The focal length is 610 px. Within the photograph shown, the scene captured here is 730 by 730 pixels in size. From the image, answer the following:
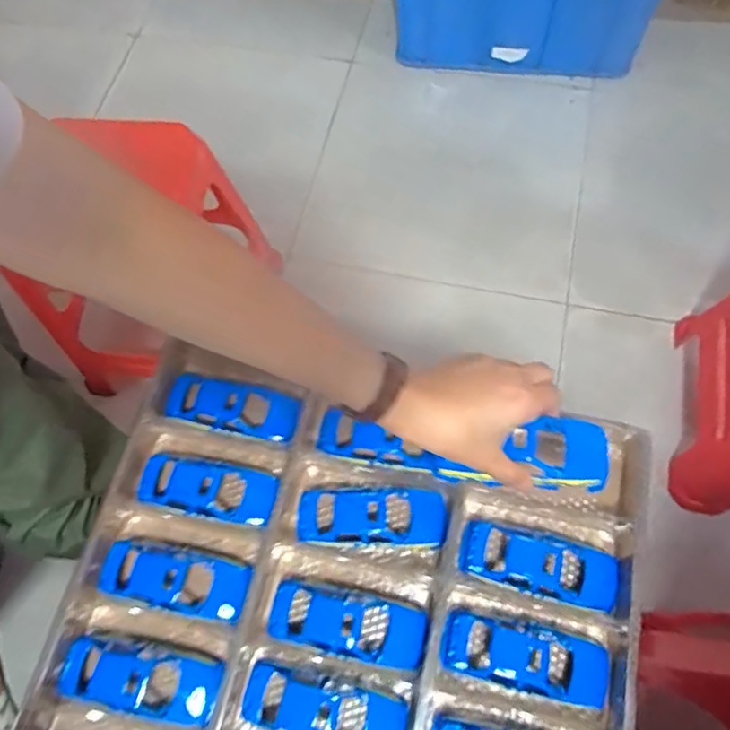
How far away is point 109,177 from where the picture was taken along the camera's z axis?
31.4 cm

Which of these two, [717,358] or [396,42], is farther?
[396,42]

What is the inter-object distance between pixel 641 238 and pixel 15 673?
145.3cm

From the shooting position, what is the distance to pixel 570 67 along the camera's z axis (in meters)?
1.436

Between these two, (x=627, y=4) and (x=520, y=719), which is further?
(x=627, y=4)

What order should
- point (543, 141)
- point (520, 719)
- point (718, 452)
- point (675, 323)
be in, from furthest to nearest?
point (543, 141)
point (675, 323)
point (718, 452)
point (520, 719)

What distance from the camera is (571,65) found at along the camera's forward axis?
56.37 inches

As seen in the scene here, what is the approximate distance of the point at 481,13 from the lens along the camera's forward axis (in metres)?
1.356

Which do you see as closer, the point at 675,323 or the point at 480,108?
the point at 675,323

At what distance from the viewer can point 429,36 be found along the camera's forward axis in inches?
56.89

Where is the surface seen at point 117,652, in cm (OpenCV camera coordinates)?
(-20.2, 23.4, 49.6)

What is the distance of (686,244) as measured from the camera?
1.299m

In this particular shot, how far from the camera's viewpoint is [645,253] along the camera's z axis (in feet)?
4.251

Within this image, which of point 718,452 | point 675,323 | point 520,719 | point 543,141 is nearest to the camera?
point 520,719

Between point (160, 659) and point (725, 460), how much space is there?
915mm

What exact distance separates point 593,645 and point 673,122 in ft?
4.303

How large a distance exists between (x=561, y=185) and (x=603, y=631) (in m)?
1.082

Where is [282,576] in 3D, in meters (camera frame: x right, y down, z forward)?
(-0.074, 0.188, 0.542)

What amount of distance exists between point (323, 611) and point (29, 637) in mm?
813

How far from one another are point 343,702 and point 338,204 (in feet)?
3.601

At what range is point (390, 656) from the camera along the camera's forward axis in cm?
49.6

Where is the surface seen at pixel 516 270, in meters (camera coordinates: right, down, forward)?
(0.323, -0.202, 1.301)

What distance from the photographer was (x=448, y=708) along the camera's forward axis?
490 millimetres
